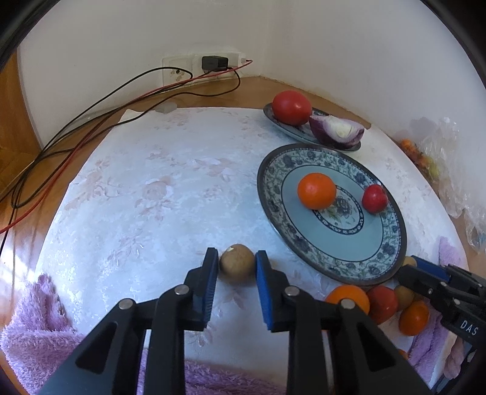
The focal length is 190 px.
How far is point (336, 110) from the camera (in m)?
0.430
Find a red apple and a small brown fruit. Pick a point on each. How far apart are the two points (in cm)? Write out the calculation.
Red apple: at (374, 198), depth: about 15.0 cm
Small brown fruit: at (237, 263), depth: about 10.8 cm
Offset in the image plane: about 14.8 cm
Depth offset = 15.0 - 10.8 = 4.2 cm
Straight-line distance = sqrt(offset in the image plane^2 + depth offset^2) = sqrt(14.8^2 + 4.2^2) = 15.4 cm
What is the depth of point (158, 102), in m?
0.322
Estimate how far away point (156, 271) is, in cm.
11.8
